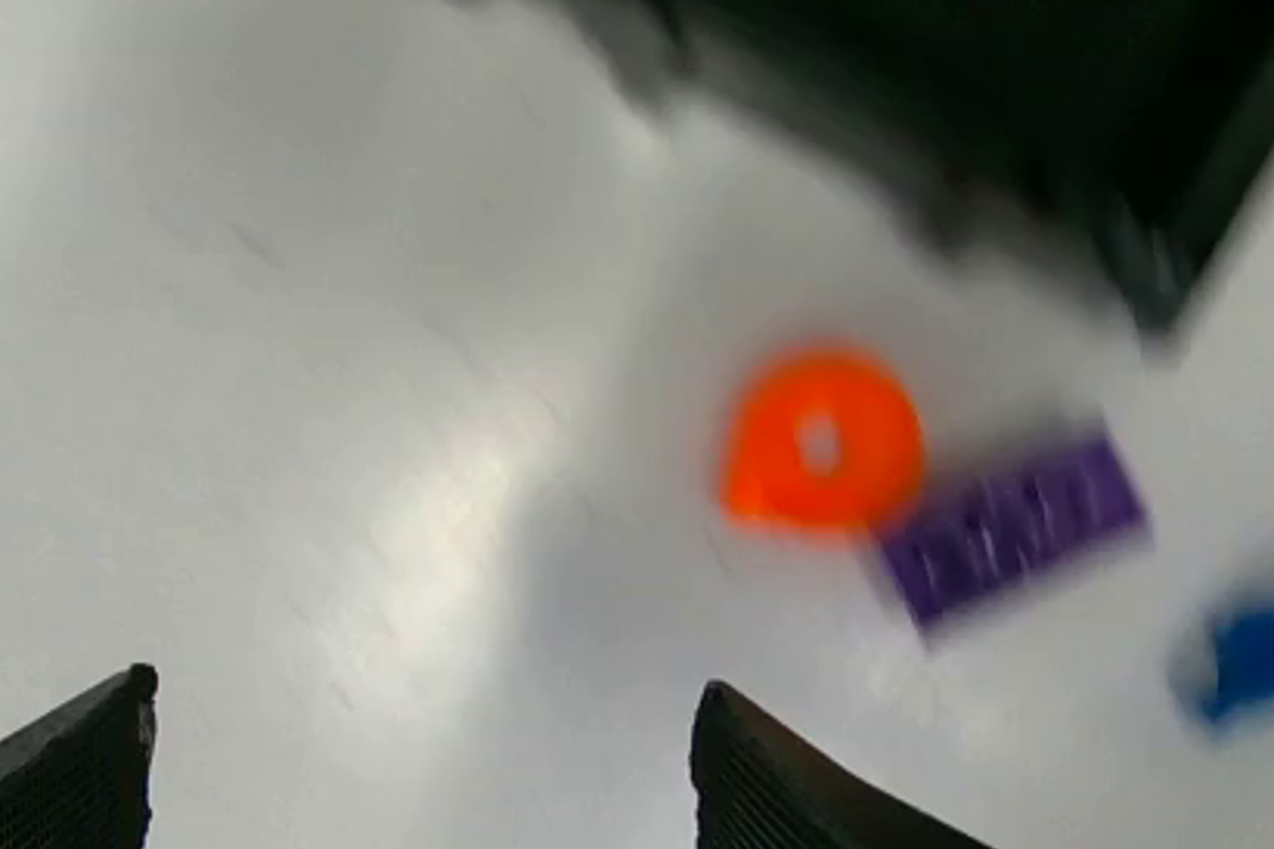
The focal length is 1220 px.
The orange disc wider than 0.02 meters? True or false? true
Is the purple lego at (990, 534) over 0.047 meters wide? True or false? false
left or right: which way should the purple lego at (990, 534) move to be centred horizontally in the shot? left
